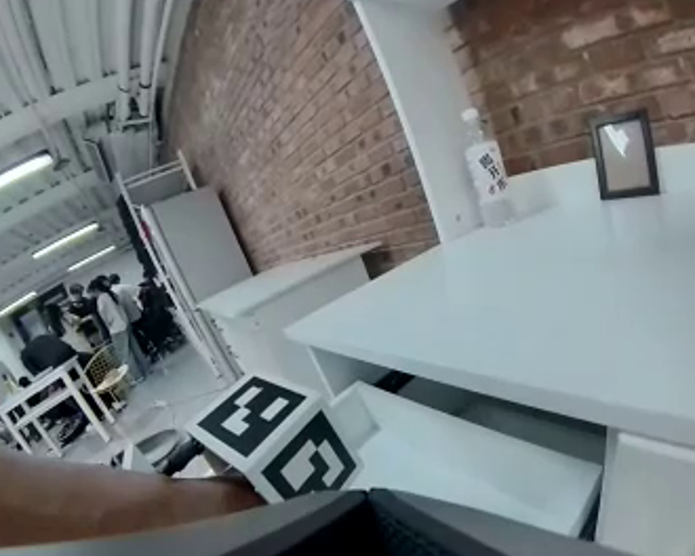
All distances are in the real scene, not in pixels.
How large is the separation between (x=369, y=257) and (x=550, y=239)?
0.925 meters

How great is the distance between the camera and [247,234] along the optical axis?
7.477 ft

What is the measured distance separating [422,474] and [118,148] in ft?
12.870

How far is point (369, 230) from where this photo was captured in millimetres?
1209

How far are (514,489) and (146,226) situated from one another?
8.793 feet

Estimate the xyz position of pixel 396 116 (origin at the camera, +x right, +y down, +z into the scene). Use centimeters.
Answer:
(13.9, -47.7, 89.9)

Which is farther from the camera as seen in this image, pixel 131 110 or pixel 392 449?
pixel 131 110

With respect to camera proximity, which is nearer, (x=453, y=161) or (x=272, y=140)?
(x=453, y=161)

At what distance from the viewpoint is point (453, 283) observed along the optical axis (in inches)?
13.20

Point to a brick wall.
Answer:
(639, 22)

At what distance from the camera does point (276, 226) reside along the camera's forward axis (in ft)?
6.017

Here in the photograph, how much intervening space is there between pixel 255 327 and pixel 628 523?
36.64 inches

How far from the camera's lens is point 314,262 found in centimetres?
132.1

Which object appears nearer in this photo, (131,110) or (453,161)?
(453,161)

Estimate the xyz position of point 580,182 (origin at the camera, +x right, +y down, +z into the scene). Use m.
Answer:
(0.434, -0.196, 0.514)

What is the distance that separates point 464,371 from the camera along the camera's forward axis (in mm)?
174

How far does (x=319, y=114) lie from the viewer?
3.794ft

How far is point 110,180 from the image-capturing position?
11.447ft
